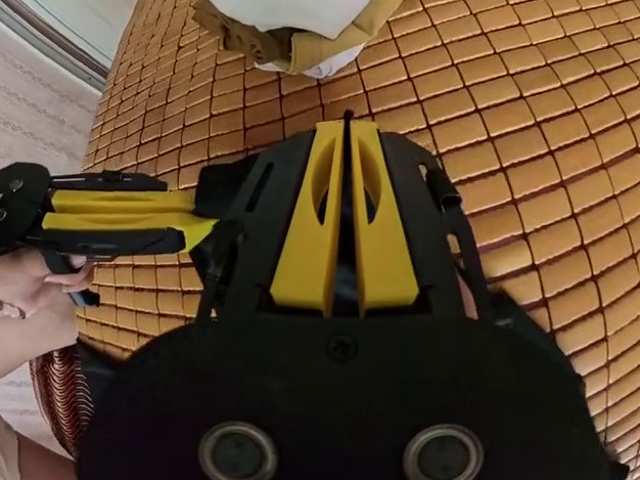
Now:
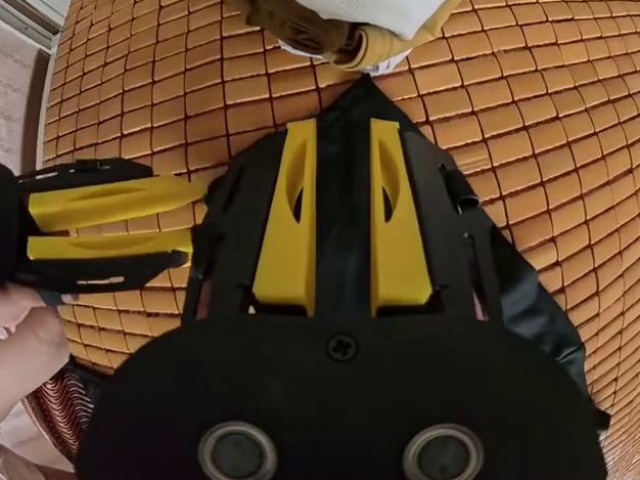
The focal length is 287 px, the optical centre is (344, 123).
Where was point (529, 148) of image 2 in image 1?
[483, 133]
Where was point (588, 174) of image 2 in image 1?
[570, 157]
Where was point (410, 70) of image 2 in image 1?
[359, 71]
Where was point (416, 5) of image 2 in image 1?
[323, 8]
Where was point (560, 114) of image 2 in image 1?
[526, 93]
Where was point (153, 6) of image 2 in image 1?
[174, 47]
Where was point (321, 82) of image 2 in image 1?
[284, 90]
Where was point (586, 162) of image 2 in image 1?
[565, 143]
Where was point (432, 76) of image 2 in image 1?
[377, 73]
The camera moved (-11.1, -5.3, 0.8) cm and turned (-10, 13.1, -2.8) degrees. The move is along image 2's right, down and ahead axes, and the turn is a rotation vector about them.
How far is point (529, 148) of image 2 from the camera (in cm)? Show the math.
Same point in image 1: (483, 133)
Lens distortion: too large to triangulate
Depth ~ 24.0 cm
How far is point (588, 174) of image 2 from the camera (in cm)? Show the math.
Same point in image 1: (570, 157)
Lens distortion: too large to triangulate
Depth ~ 22.9 cm
